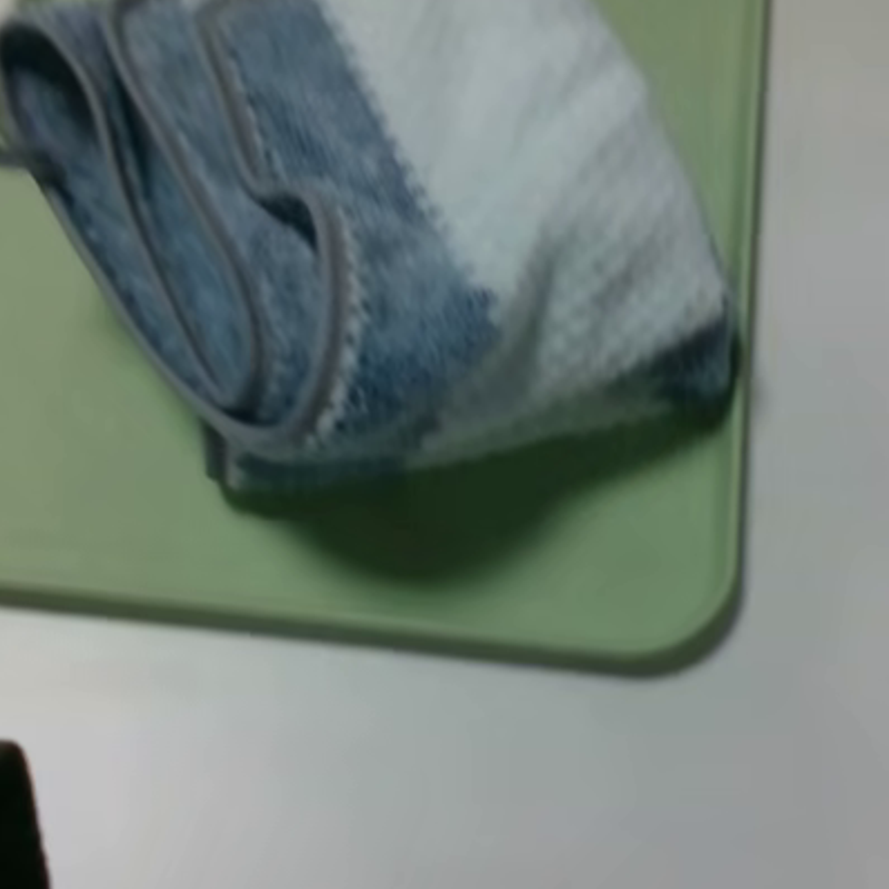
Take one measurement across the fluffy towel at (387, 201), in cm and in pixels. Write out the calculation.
Physical span: about 17.2 cm
Endpoints: (90, 264), (669, 142)
Span in pixels = sqrt((669 - 90)^2 + (264 - 142)^2) = 592 px
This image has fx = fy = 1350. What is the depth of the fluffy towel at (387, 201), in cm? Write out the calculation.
Distance from the camera = focal length * physical span / span in pixels = 1350 * 17.2 / 592 = 39.2 cm
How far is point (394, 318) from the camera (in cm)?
34.8
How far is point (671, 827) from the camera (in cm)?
38.1
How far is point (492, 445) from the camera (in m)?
0.406
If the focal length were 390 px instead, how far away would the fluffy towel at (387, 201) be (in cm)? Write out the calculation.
Distance from the camera = focal length * physical span / span in pixels = 390 * 17.2 / 592 = 11.3 cm
